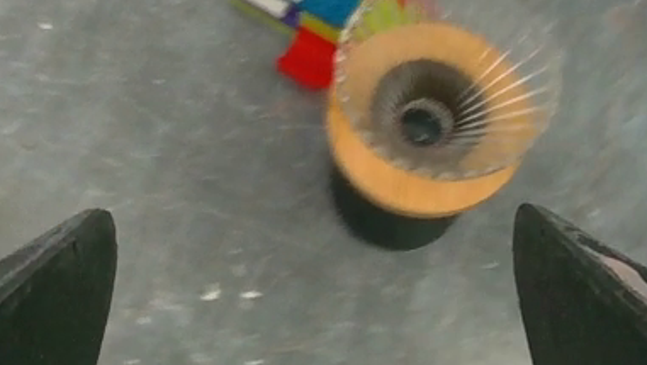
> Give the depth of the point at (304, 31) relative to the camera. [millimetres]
503 mm
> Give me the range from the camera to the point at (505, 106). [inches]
14.1 in
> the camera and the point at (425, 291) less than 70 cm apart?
yes
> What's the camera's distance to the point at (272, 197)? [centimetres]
50.0 cm
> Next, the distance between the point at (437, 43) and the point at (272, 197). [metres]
0.185 m
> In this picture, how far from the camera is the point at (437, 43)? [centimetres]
35.9 cm
